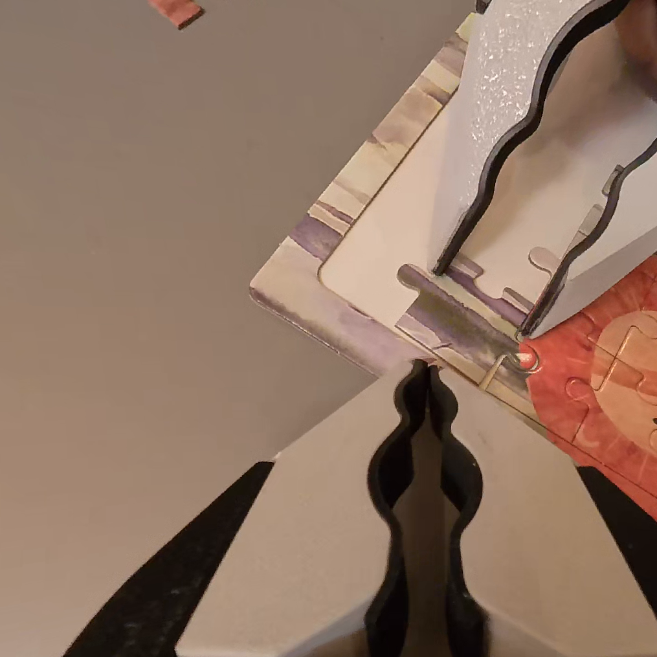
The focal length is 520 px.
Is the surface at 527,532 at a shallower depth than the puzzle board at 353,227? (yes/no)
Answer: yes
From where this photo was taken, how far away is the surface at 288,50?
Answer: 201 millimetres
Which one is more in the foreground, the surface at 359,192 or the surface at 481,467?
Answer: the surface at 481,467
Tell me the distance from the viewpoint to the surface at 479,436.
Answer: 97 millimetres
